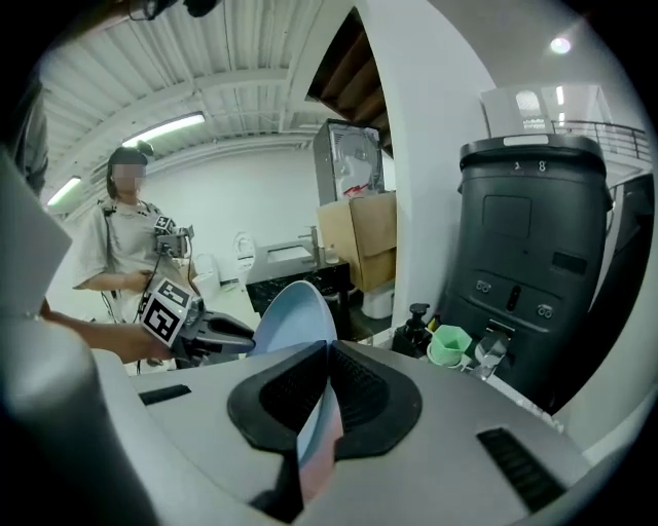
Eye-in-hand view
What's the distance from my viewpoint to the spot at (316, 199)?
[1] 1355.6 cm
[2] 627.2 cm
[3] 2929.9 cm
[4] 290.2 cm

4

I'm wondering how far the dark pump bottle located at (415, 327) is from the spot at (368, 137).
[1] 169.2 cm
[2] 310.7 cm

1

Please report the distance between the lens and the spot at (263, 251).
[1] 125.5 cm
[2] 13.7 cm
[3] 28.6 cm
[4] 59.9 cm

1

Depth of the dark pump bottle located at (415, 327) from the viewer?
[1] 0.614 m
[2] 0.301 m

2

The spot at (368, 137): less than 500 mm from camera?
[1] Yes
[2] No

2

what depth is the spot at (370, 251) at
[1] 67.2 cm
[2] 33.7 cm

1

